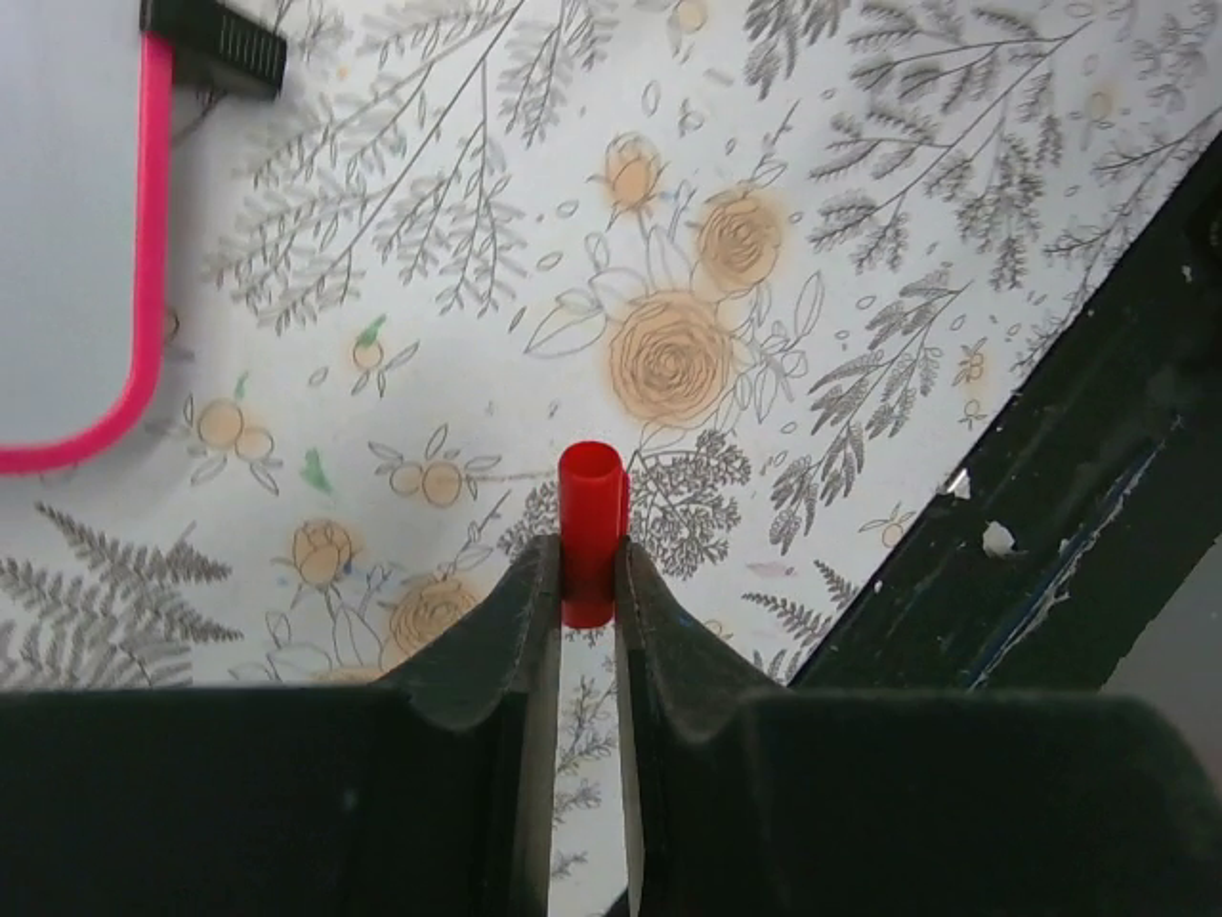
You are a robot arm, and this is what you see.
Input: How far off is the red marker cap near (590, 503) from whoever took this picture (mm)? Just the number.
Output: 129
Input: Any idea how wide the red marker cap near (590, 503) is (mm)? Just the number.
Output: 12
